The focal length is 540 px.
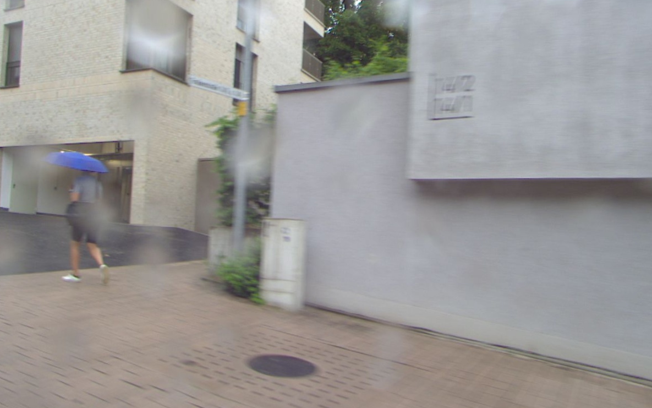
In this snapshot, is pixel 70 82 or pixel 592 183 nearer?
pixel 592 183

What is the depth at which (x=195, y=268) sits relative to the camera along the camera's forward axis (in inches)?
390

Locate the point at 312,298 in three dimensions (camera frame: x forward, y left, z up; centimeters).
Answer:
(779, 20, -130)

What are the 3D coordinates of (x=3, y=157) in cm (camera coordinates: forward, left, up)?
(1998, 1226, 168)

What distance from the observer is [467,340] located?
6734 mm

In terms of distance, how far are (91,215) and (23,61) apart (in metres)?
15.4

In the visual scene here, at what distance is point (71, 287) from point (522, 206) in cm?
598

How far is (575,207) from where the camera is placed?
251 inches

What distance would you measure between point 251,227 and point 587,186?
4700mm

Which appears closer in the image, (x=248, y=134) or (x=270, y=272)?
(x=270, y=272)

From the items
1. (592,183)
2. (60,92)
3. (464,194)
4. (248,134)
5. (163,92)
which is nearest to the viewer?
(592,183)

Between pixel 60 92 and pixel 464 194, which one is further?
pixel 60 92

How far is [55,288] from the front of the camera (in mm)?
7092

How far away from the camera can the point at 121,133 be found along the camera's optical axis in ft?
56.6

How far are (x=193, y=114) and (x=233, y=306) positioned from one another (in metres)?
12.8

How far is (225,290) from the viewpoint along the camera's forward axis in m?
7.98

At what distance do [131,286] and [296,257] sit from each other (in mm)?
2456

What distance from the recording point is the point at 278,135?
324 inches

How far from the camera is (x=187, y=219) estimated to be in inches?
728

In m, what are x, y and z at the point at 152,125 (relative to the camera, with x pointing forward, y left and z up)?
(16.85, 5.48, 2.38)

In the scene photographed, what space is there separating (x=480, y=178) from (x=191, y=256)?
24.7ft

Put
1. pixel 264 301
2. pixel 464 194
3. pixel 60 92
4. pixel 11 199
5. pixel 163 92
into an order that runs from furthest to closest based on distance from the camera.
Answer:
pixel 11 199, pixel 60 92, pixel 163 92, pixel 264 301, pixel 464 194

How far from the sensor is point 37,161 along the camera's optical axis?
21310 millimetres
